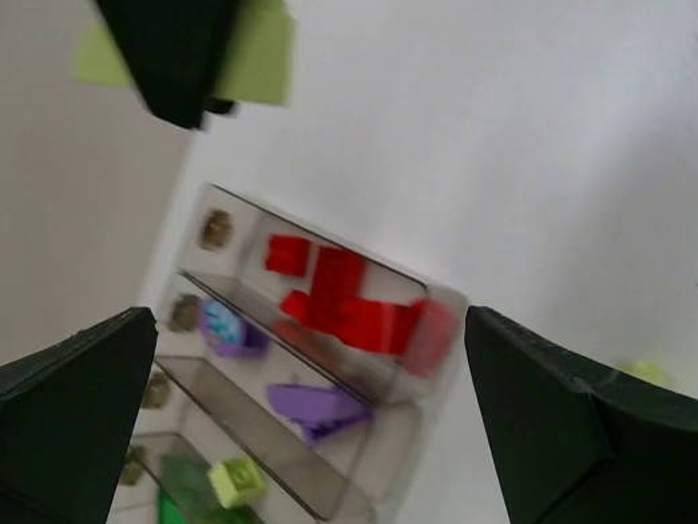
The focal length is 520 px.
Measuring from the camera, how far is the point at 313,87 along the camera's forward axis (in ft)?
1.522

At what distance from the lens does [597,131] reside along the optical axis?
31.6 cm

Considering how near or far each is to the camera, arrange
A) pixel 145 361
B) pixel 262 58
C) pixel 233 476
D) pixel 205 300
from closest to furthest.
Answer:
pixel 262 58 → pixel 145 361 → pixel 233 476 → pixel 205 300

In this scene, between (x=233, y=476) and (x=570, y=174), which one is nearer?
(x=570, y=174)

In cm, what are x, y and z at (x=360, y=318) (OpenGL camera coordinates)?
(0.7, -3.6, -33.1)

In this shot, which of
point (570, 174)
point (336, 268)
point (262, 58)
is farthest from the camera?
point (336, 268)

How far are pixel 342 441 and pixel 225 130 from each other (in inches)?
12.86

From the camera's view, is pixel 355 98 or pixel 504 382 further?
pixel 355 98

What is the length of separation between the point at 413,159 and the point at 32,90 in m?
0.326

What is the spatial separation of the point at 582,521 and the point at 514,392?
3.2cm

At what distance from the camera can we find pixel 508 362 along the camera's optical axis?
117mm

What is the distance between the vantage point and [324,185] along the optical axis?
0.438 meters

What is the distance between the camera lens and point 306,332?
0.408 m

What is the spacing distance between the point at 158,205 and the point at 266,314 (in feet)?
0.735

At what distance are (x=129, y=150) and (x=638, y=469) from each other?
53.0 cm

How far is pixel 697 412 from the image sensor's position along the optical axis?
7.5 centimetres

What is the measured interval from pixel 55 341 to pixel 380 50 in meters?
0.420

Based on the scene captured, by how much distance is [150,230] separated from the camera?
1.831 feet

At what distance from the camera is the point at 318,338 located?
0.400 m

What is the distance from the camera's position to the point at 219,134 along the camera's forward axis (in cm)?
53.4

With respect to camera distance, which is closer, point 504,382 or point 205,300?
point 504,382

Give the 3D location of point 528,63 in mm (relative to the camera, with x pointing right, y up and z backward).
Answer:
(118, 131, -348)

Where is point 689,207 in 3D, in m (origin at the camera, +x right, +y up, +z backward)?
(0.180, 0.029, -0.283)
